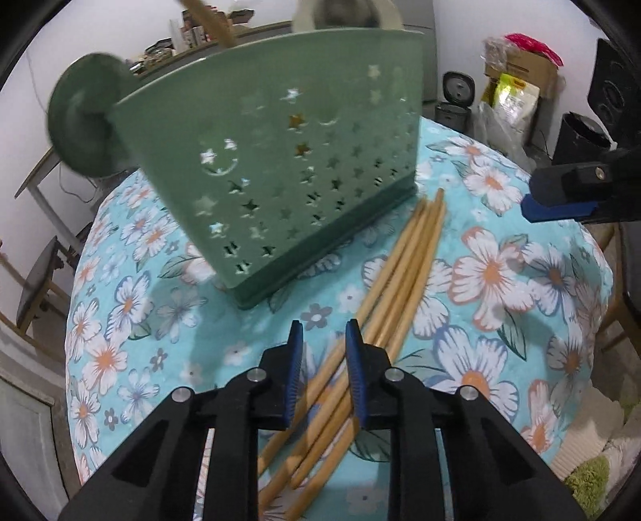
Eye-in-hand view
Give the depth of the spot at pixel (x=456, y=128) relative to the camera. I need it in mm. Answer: 1231 millimetres
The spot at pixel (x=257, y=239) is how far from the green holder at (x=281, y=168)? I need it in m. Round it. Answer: 0.04 metres
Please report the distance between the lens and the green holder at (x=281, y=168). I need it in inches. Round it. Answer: 4 inches
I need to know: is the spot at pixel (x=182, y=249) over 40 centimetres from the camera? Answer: No
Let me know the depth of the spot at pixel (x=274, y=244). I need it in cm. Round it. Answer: 14 centimetres
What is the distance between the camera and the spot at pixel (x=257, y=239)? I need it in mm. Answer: 133 millimetres
